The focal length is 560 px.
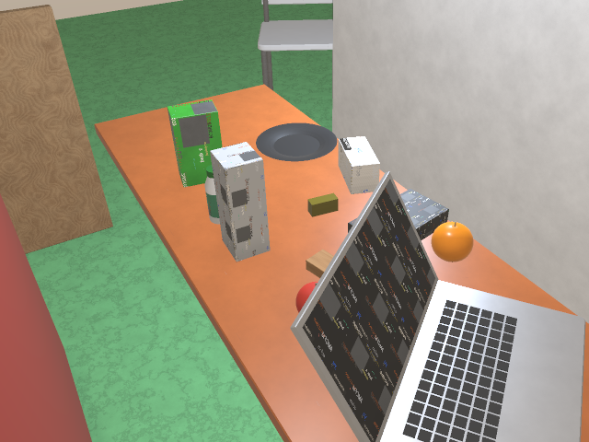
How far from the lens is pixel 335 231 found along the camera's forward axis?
42.40 inches

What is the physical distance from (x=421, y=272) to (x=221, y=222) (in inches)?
14.76

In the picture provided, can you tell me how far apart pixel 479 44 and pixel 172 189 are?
74.3 centimetres

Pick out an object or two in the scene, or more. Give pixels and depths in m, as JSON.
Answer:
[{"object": "box", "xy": [194, 138], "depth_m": 1.166}, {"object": "block", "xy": [323, 204], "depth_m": 1.111}]

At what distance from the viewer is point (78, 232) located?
2.29m

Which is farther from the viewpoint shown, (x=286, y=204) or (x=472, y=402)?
(x=286, y=204)

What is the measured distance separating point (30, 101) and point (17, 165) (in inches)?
9.62

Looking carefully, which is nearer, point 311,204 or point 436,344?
point 436,344

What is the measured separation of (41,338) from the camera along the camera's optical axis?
3.822 ft

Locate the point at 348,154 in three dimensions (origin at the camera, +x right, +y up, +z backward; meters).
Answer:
(0.115, 0.142, -1.180)

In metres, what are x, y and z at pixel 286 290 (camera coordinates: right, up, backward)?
(-0.013, -0.118, -0.948)

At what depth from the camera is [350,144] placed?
121.5 cm

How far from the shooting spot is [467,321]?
0.86 meters

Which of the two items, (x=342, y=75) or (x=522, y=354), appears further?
(x=342, y=75)

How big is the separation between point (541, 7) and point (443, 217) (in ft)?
1.45

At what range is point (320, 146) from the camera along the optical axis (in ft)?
4.40

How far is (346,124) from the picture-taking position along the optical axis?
181.9 centimetres

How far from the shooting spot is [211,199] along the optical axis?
107.7 cm
